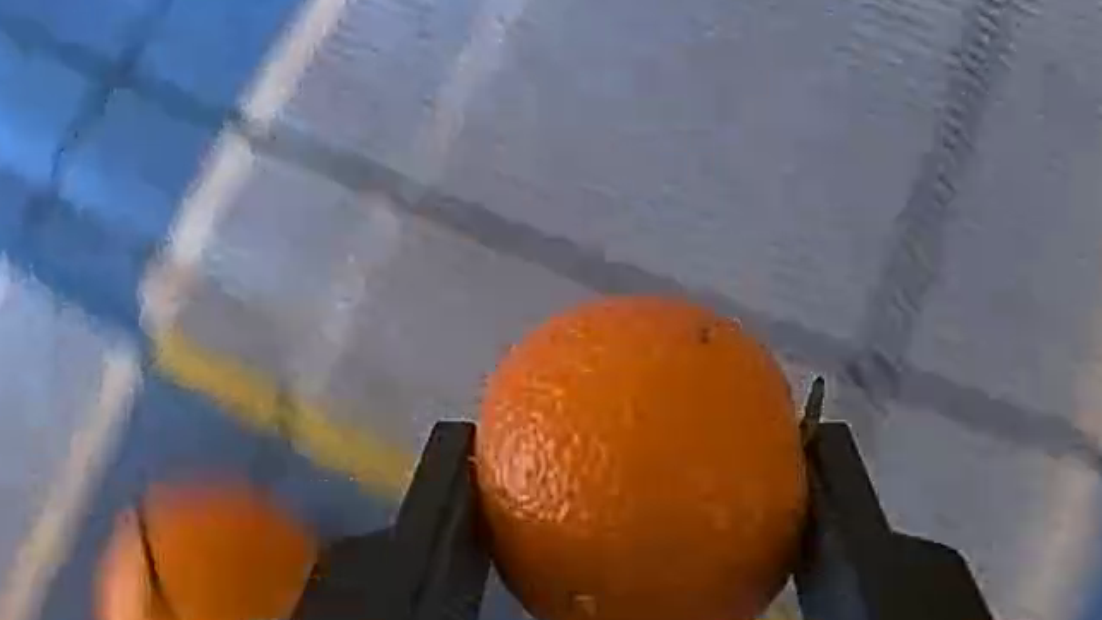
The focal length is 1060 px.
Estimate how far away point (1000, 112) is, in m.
0.185
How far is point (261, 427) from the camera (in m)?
0.178
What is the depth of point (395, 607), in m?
0.083
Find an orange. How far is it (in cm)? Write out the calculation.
Location: (645, 485)
Opposite edges: (475, 475), (806, 475)
Apparent span = 806 − 475 = 331 px
Actual span ≈ 3.3 cm
Depth = focal length × actual span / apparent span = 1060 × 3.3 / 331 = 10.6 cm
